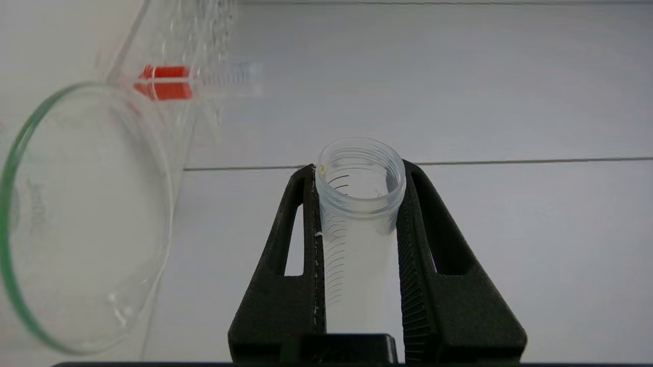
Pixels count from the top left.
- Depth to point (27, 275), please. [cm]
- about 18.9 cm
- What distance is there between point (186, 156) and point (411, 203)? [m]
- about 0.377 m
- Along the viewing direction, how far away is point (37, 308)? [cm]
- about 19.6 cm
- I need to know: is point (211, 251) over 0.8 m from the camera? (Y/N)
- N
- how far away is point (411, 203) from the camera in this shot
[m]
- about 0.143 m
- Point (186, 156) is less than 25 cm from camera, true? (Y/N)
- N
